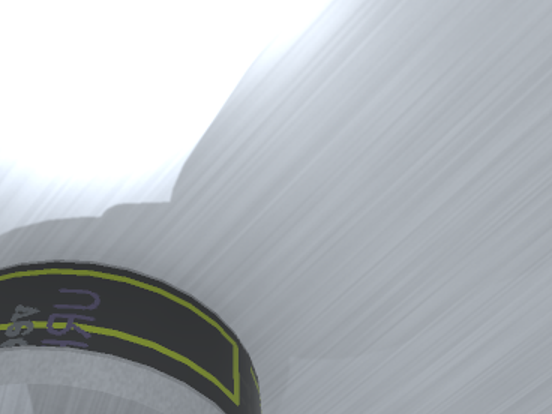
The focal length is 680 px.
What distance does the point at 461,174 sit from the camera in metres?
0.141

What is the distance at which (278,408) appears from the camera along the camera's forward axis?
17.3 centimetres

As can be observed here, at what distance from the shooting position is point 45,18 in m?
0.120

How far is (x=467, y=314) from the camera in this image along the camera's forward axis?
6.33 inches

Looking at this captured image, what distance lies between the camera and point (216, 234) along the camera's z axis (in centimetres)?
14.5

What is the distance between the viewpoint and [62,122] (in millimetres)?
130
